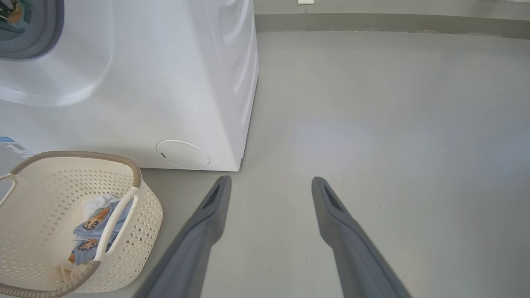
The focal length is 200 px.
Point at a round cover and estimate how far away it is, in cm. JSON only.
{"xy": [183, 154], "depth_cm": 41.6}
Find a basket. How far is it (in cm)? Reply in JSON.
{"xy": [83, 155], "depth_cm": 36.6}
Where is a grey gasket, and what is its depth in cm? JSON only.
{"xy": [41, 37], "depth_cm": 24.2}
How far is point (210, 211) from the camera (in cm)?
7.3
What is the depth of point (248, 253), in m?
0.368
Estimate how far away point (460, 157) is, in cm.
45.7
